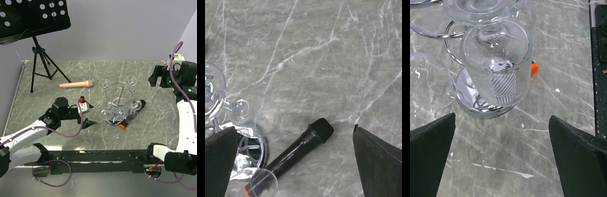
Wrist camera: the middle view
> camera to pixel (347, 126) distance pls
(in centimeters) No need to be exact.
44 cm
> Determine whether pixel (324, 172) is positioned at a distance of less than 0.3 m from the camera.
No
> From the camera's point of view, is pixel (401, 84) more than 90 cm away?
No
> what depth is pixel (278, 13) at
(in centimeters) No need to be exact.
52 cm
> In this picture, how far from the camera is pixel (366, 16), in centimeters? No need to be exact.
48 cm
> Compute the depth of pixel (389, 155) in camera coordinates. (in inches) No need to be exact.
3 in
